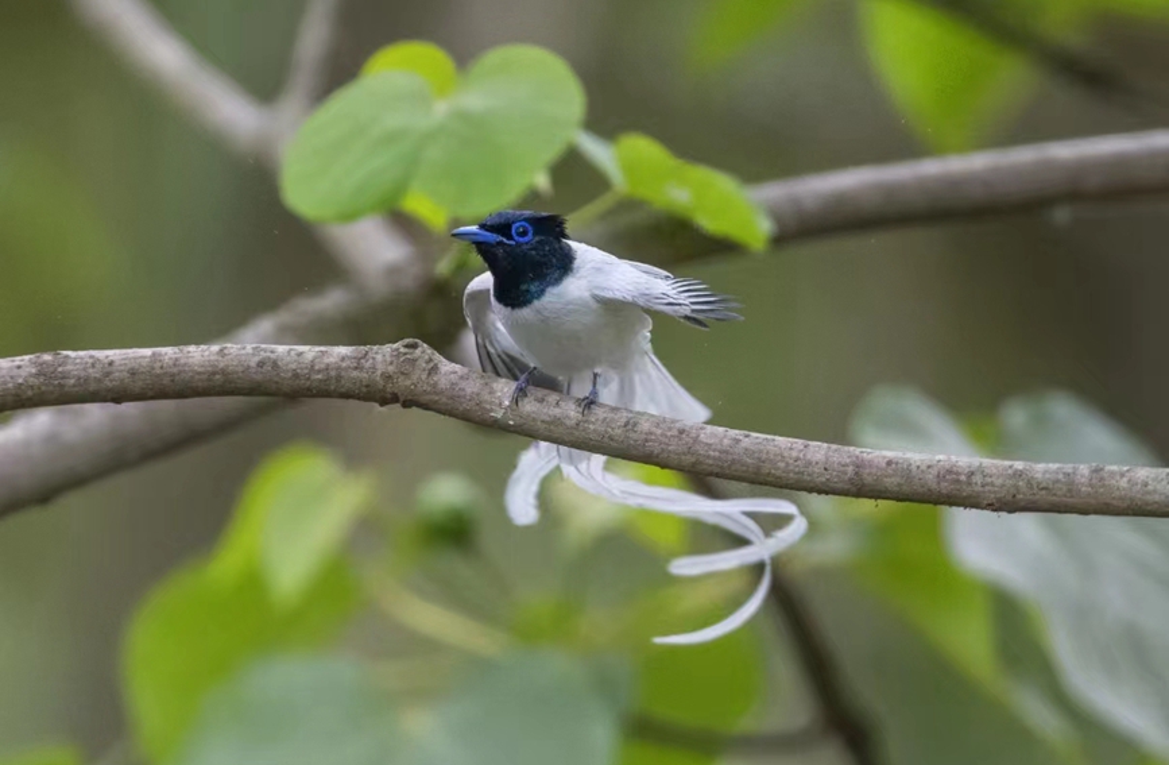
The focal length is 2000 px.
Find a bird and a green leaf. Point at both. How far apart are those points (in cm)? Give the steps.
Bird: pixel (608, 364), depth ≈ 68.6 cm
Green leaf: pixel (434, 135), depth ≈ 73.4 cm
Gap in the image plane ≈ 10.5 cm
Depth gap = 73.4 − 68.6 = 4.8 cm
Distance = √(gap in the image plane² + depth gap²) = √(10.5² + 4.8²) = 11.5 cm
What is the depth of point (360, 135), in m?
0.74
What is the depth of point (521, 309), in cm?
69.1
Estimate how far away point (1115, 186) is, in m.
0.96
